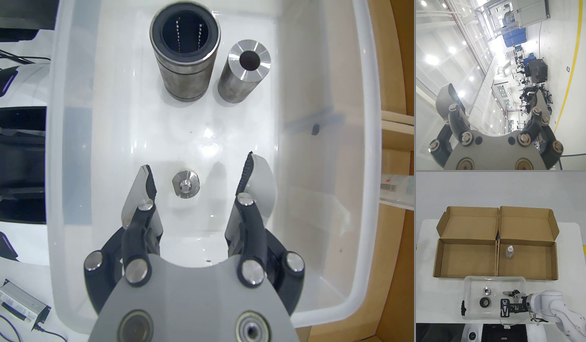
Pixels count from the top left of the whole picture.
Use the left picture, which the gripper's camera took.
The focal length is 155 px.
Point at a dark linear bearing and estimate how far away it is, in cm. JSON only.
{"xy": [185, 61], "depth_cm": 10.7}
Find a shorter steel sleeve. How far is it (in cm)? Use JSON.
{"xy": [245, 72], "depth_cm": 13.0}
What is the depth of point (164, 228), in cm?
18.1
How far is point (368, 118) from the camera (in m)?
0.089
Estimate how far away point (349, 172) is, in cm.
10.1
